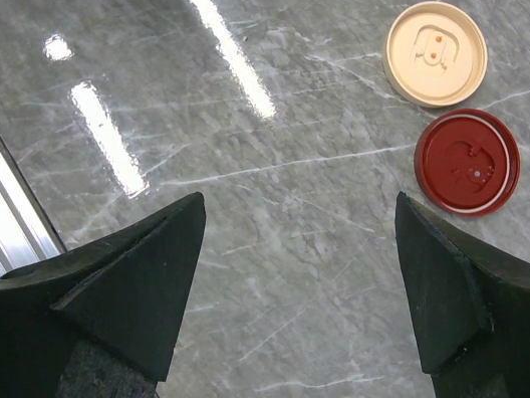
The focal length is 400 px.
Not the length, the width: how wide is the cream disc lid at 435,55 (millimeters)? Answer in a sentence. The real width of the cream disc lid at 435,55 is roughly 120 mm.
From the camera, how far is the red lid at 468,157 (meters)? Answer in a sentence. The distance from the camera to the red lid at 468,157 is 0.440 m.
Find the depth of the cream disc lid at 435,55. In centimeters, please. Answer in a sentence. The cream disc lid at 435,55 has a depth from the camera of 44.5 cm.
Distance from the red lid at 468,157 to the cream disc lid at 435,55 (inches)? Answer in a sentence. The cream disc lid at 435,55 and the red lid at 468,157 sit about 4.7 in from each other.
